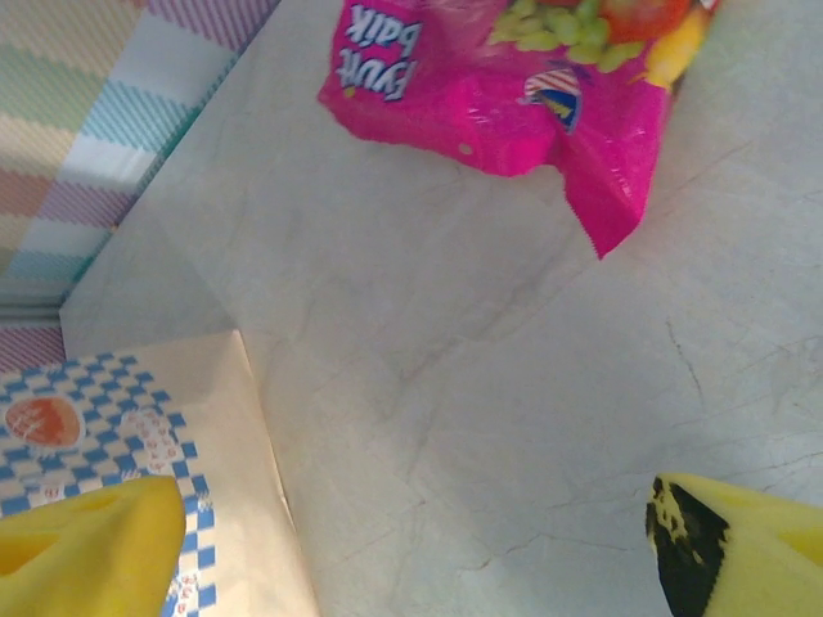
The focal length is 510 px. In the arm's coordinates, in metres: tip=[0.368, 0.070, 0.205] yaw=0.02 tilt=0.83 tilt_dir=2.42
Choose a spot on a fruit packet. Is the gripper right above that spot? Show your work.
Fruit packet: at (504, 86)
Going straight down, the gripper lands at: (664, 399)
Error right in the picture ≈ -0.044 m
Error up in the picture ≈ 0.142 m
Picture right, in the arm's axes = (cos(yaw), sin(yaw)) = (cos(0.02), sin(0.02)) = (1.000, 0.020)
Picture up, in the arm's axes = (-sin(yaw), cos(yaw)) = (-0.020, 1.000)
Move = error right · picture right + error up · picture up = -0.044 · (1.000, 0.020) + 0.142 · (-0.020, 1.000) = (-0.047, 0.141) m
Target = tip + move = (0.368, 0.070) + (-0.047, 0.141) = (0.321, 0.211) m
Distance to move = √((-0.047)² + 0.141²) = 0.149 m
Lined up (within 0.02 m)? 0.149 ≥ 0.02, so no
